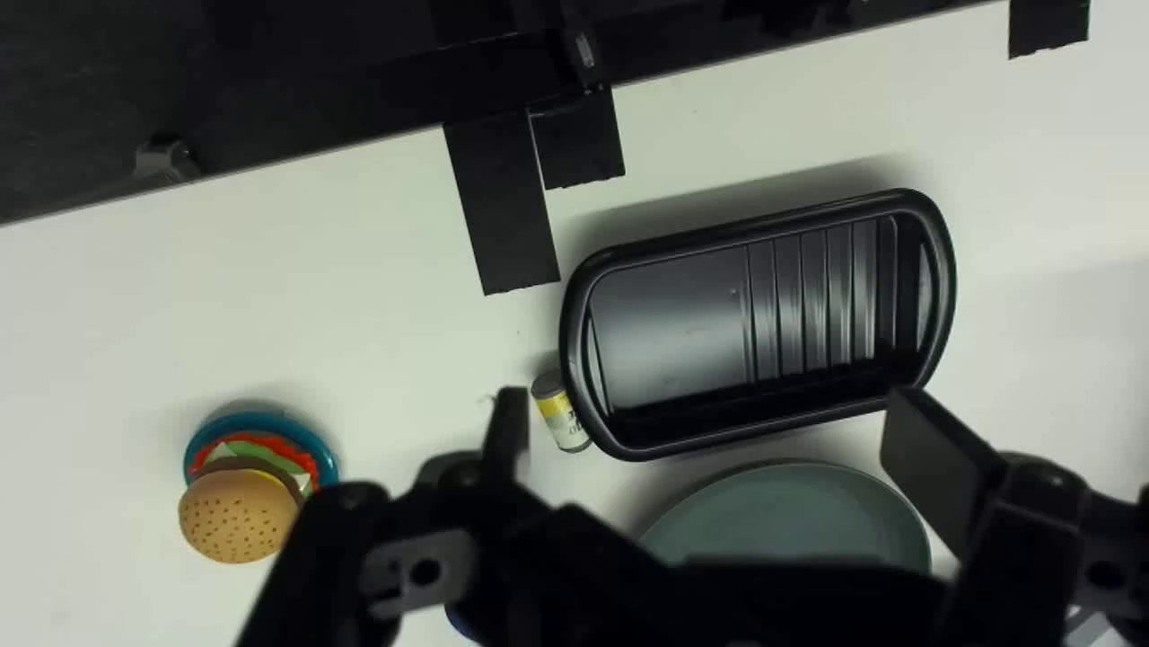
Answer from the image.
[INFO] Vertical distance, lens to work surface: 40.1 cm
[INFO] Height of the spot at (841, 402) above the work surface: 2.5 cm
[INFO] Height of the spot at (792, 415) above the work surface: 2.7 cm
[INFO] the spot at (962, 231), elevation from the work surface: 0.0 cm
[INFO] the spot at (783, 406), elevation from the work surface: 1.9 cm
